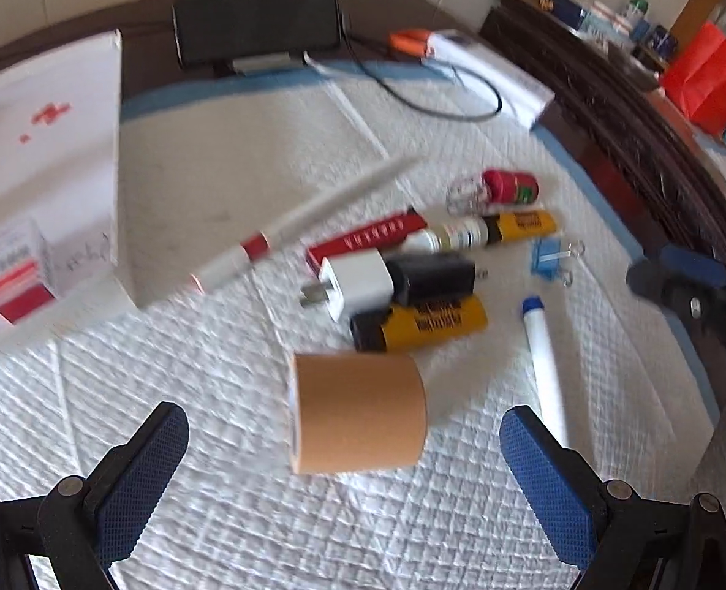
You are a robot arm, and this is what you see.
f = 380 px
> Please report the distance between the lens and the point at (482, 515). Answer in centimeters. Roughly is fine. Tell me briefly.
About 16 centimetres.
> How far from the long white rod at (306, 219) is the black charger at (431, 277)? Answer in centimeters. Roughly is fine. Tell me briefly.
Roughly 8 centimetres in a straight line.
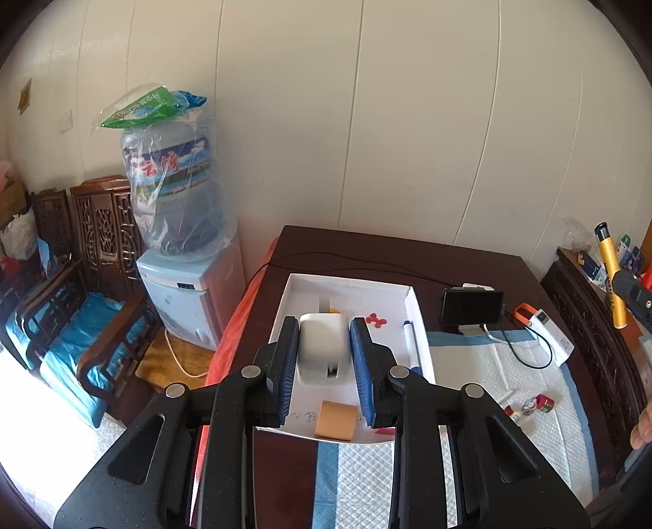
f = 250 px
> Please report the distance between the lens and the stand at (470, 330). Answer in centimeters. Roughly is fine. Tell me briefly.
About 43 centimetres.
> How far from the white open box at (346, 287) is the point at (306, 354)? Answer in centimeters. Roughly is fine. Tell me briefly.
Roughly 40 centimetres in a straight line.
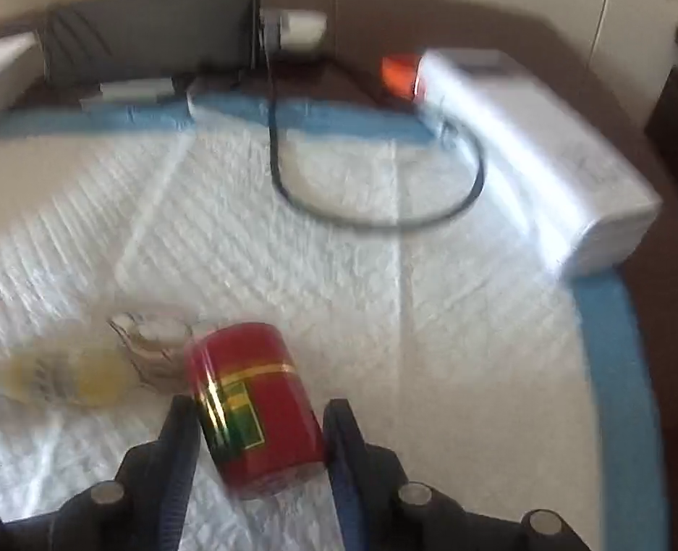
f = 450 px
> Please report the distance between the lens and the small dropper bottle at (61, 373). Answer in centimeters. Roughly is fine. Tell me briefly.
About 13 centimetres.
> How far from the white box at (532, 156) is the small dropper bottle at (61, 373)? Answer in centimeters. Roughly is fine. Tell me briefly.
Roughly 21 centimetres in a straight line.
